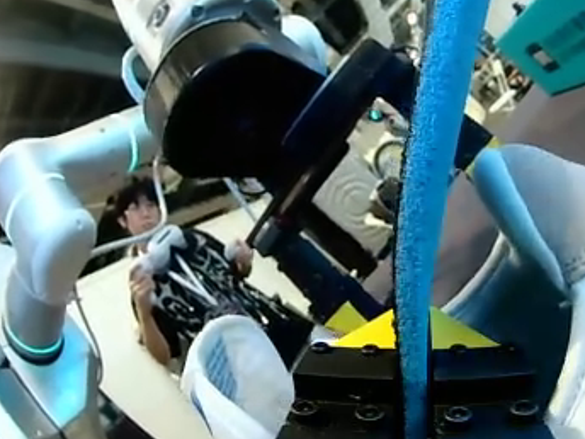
Question: Which is at a greater distance from the camera, the spot at pixel (303, 279) or the spot at pixel (138, 123)?
A. the spot at pixel (138, 123) B. the spot at pixel (303, 279)
Answer: A. the spot at pixel (138, 123)

Question: Which is at a greater distance from the camera, the spot at pixel (492, 298) or the spot at pixel (373, 9)?
A. the spot at pixel (373, 9) B. the spot at pixel (492, 298)
Answer: A. the spot at pixel (373, 9)

Question: Which is at a greater distance from the camera, the spot at pixel (159, 373) or the spot at pixel (227, 305)?
A. the spot at pixel (159, 373) B. the spot at pixel (227, 305)
Answer: A. the spot at pixel (159, 373)

